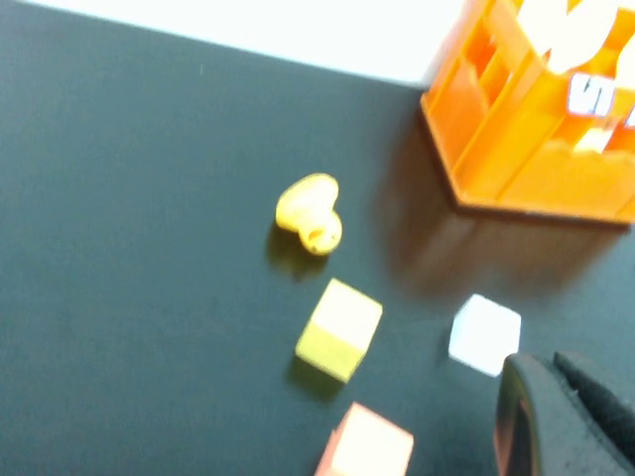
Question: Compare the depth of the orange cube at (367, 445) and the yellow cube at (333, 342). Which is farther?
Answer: the yellow cube

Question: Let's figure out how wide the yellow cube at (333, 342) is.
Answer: 37 millimeters

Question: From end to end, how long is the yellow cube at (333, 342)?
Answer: 53 millimeters

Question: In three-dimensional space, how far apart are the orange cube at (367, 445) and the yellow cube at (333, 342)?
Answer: 67 millimeters

